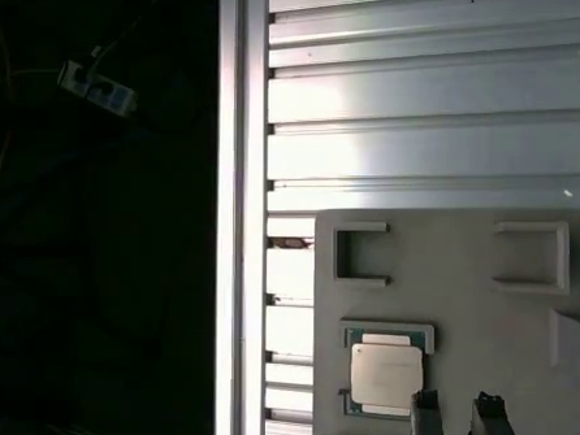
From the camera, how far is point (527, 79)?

31.7 cm

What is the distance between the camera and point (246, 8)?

35.7 cm

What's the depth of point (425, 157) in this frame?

32.9 cm

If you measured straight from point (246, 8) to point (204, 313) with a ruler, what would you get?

92.6 cm

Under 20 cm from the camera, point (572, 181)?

no

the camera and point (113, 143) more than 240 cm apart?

no

